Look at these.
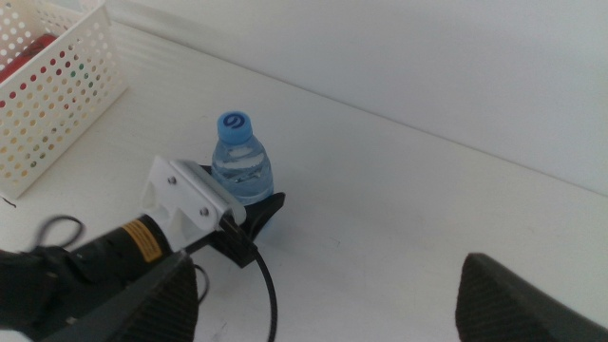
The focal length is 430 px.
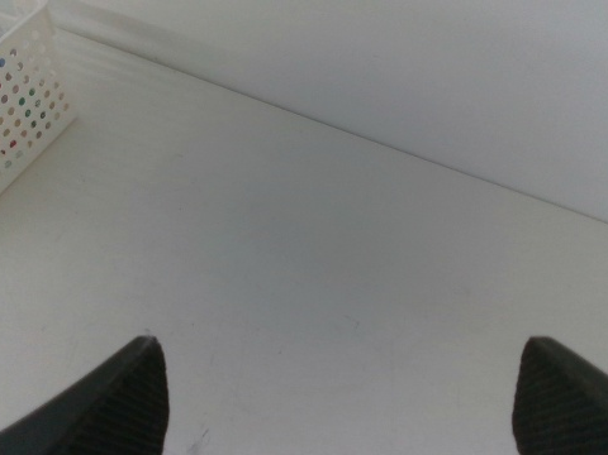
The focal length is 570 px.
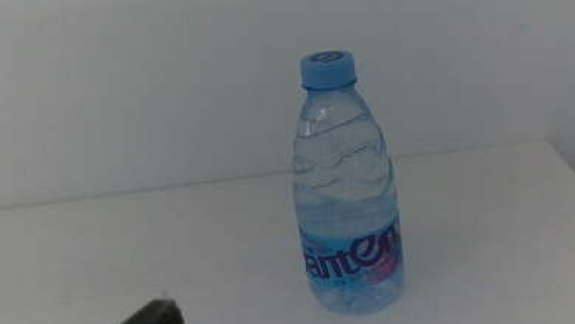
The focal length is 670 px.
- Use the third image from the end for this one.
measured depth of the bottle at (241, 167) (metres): 0.421
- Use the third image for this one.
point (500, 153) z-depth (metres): 0.629
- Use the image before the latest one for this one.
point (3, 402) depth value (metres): 0.474
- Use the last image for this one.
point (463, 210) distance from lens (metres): 0.538
